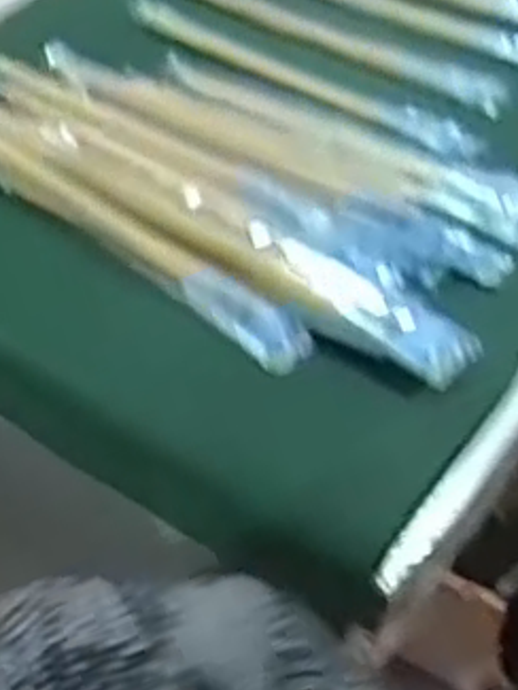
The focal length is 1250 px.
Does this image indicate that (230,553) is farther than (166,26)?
No

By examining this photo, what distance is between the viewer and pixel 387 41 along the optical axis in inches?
29.58

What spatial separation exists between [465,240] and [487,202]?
4.1 cm

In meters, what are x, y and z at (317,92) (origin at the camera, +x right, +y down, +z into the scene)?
(0.033, -0.142, 0.706)

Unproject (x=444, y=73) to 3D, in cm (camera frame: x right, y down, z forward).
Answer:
(10.5, -15.5, 72.2)

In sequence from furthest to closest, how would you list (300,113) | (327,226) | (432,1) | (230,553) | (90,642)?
(432,1) > (300,113) > (327,226) > (230,553) > (90,642)

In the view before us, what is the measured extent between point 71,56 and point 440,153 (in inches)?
8.23

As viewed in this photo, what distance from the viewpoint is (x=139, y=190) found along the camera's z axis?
1.931 ft

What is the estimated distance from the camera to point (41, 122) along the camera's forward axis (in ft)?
2.045

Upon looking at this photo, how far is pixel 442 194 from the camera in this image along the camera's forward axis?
62.3cm

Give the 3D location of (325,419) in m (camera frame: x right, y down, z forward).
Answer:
(0.028, 0.031, 0.533)

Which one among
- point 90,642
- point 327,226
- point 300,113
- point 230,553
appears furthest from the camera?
point 300,113

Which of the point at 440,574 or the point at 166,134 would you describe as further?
the point at 166,134

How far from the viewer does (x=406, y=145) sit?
669 mm

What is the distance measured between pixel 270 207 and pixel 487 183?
0.110m

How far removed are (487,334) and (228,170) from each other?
0.486 ft

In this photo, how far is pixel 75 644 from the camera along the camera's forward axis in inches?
8.54

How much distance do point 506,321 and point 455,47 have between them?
0.228 meters

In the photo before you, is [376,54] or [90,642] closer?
[90,642]

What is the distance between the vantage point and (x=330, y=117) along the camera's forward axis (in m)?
0.685

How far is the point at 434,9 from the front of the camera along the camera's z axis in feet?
2.534

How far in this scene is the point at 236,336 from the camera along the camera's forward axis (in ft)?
1.808

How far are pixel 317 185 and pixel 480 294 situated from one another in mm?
99
